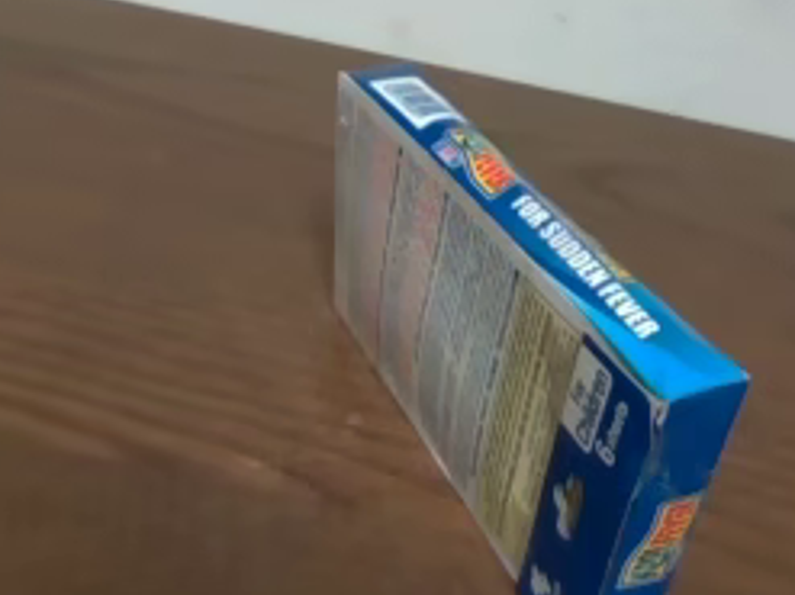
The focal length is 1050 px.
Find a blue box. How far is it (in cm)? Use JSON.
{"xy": [564, 393], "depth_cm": 26.2}
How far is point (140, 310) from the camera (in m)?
0.382
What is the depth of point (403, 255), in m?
0.333
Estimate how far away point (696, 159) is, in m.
0.569
